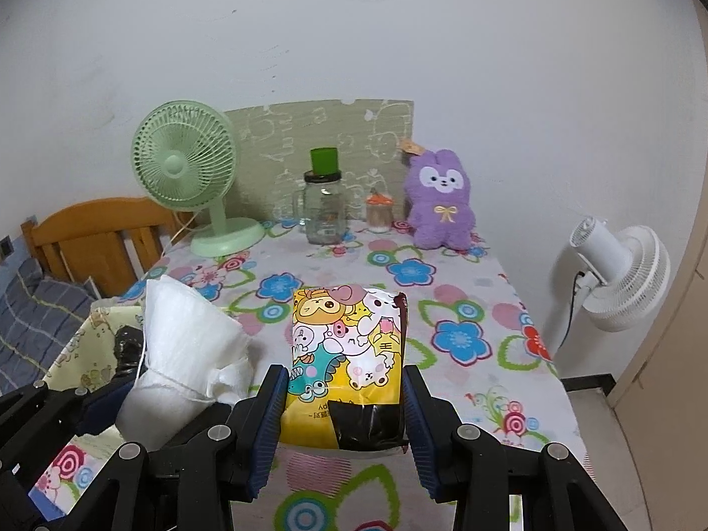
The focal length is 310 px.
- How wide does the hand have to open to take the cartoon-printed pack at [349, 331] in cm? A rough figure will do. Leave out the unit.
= 4
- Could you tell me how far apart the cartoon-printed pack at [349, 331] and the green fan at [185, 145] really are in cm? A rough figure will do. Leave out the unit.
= 48
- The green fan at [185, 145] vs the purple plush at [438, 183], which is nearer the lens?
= green fan
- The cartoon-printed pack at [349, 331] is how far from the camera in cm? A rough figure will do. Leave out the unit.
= 12
